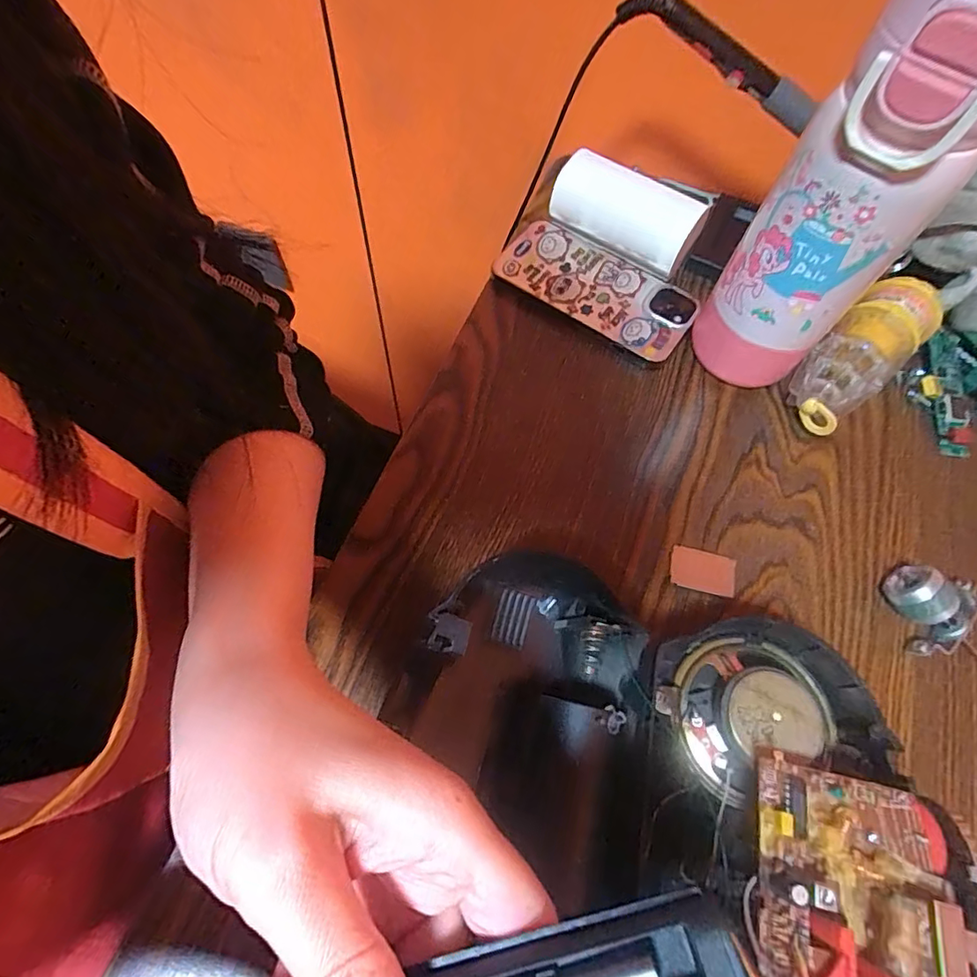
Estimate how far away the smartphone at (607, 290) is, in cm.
37.9
